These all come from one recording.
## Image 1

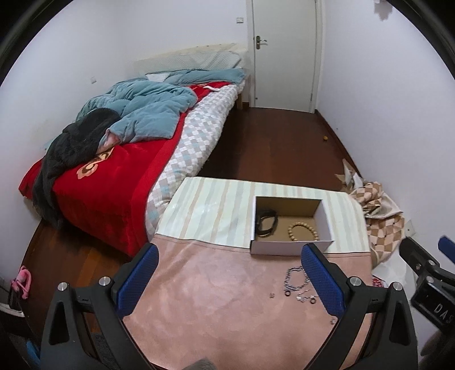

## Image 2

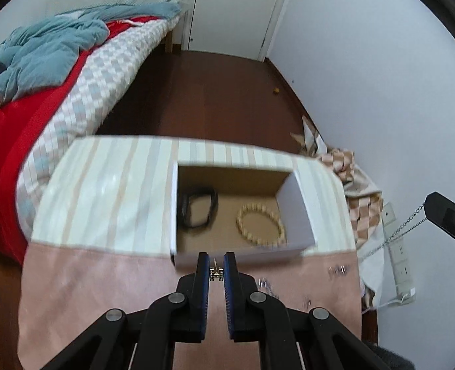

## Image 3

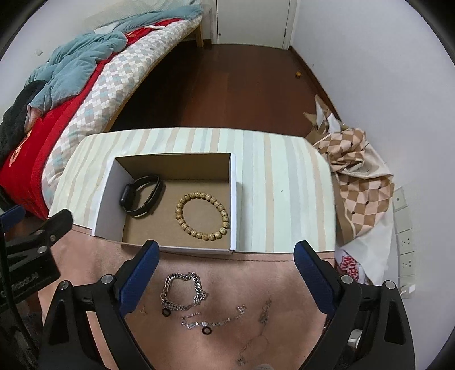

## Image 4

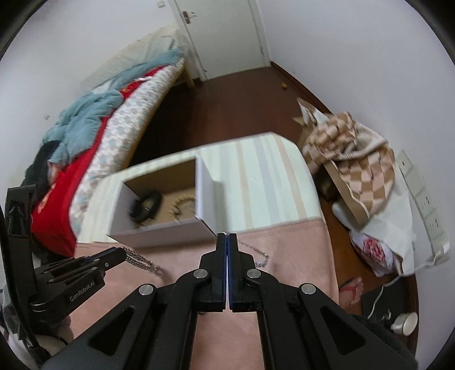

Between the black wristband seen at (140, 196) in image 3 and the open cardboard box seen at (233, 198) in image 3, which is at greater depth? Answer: black wristband
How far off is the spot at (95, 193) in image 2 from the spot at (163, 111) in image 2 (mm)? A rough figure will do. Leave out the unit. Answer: 953
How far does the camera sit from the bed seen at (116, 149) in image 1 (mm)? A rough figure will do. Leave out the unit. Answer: 639
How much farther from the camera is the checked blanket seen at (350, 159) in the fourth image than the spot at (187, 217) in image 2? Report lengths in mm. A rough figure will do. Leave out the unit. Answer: 256
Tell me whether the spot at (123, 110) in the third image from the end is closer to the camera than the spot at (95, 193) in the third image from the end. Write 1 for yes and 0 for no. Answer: 0
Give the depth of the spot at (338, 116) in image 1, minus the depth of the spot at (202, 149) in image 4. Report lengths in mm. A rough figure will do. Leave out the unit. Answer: 1007
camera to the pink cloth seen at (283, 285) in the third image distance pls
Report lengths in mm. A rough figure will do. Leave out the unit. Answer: 210
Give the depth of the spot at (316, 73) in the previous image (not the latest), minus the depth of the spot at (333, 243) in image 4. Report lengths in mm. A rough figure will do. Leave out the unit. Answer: 479
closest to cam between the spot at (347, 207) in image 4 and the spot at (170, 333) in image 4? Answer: spot at (170, 333) in image 4
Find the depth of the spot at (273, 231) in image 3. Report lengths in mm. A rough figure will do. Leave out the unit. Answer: 242
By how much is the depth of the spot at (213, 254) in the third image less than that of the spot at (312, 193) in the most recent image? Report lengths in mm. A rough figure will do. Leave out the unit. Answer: 35
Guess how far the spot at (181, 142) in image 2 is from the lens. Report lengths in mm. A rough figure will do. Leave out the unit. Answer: 371
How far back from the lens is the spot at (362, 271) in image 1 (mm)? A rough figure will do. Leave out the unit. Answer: 305
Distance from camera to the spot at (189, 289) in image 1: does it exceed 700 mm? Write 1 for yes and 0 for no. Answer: 0
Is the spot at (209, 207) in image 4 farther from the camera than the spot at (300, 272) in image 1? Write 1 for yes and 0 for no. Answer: 0
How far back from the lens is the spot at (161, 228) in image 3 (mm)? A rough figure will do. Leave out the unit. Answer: 243
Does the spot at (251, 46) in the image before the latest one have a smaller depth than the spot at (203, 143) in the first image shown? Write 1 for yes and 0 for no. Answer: 0
